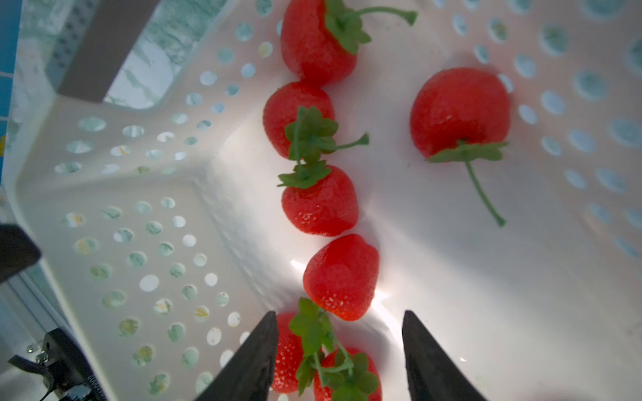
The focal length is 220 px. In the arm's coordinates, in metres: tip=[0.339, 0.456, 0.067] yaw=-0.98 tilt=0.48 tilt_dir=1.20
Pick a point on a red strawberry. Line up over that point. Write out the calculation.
Red strawberry: at (342, 270)
Where the gripper would land: (347, 292)
Offset right in the picture ≈ -0.004 m
Offset up in the picture ≈ 0.010 m
Picture right, in the arm's axes = (cos(yaw), sin(yaw)) = (cos(-0.98), sin(-0.98)) = (0.557, -0.830)
Picture up, in the arm's axes = (-sin(yaw), cos(yaw)) = (0.830, 0.557)
Move = offset right × picture right + offset up × picture up = -0.004 × (0.557, -0.830) + 0.010 × (0.830, 0.557) = (0.006, 0.009) m
Target = tip + move = (0.339, 0.456) + (0.006, 0.009) = (0.345, 0.465) m
Length of the move = √(0.006² + 0.009²) = 0.011 m
Lined up to begin with (within 0.02 m)? 0.011 < 0.02, so yes
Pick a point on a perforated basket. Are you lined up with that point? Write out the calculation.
Perforated basket: at (177, 251)
Where the gripper would land: (347, 292)
Offset right in the picture ≈ -0.124 m
Offset up in the picture ≈ 0.009 m
Picture right, in the arm's axes = (cos(yaw), sin(yaw)) = (cos(-0.98), sin(-0.98)) = (0.557, -0.830)
Picture up, in the arm's axes = (-sin(yaw), cos(yaw)) = (0.830, 0.557)
Move = offset right × picture right + offset up × picture up = -0.124 × (0.557, -0.830) + 0.009 × (0.830, 0.557) = (-0.062, 0.108) m
Target = tip + move = (0.339, 0.456) + (-0.062, 0.108) = (0.277, 0.564) m
Length of the move = √((-0.062)² + 0.108²) = 0.125 m
Lined up (within 0.02 m)? 0.125 ≥ 0.02, so no
